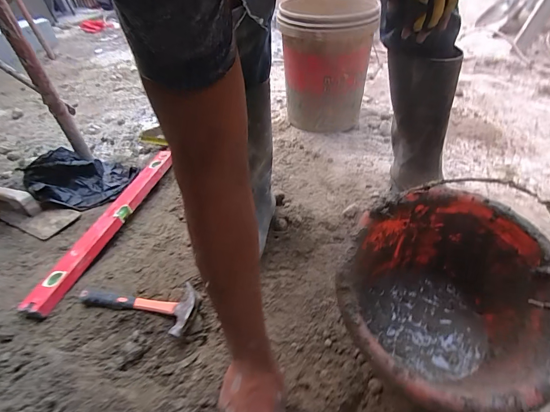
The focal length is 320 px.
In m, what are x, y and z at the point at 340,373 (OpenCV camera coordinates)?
(0.107, 0.273, 0.517)

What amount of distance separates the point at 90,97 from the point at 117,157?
32.76 inches

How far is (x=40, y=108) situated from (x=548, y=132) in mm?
2216

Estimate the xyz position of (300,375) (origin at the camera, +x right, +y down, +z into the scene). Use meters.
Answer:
(0.043, 0.278, 0.522)

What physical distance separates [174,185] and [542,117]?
4.222 feet

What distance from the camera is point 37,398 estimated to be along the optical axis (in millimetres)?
511

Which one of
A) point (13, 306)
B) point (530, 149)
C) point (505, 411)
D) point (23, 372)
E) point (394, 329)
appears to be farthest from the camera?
point (530, 149)

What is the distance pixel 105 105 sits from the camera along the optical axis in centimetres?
158.6

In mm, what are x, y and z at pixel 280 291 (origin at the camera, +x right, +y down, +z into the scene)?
(13, 178, 661)

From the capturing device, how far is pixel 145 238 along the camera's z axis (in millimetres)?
838

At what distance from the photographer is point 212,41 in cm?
24.9

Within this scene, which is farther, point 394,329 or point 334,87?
point 334,87

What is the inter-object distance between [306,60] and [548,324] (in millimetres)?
844

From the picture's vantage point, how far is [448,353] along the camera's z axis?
18.14 inches

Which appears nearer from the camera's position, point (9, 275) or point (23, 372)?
point (23, 372)

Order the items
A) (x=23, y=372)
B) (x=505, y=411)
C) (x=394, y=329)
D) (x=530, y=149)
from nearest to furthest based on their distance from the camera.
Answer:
(x=505, y=411) → (x=394, y=329) → (x=23, y=372) → (x=530, y=149)

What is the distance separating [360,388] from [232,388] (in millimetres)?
214

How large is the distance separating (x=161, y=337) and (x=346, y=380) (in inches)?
13.13

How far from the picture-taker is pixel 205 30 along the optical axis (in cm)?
24.2

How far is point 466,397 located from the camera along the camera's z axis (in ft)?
1.056

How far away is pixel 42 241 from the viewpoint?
0.872m

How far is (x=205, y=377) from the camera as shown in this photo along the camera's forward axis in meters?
0.526

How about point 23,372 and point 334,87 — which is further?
point 334,87
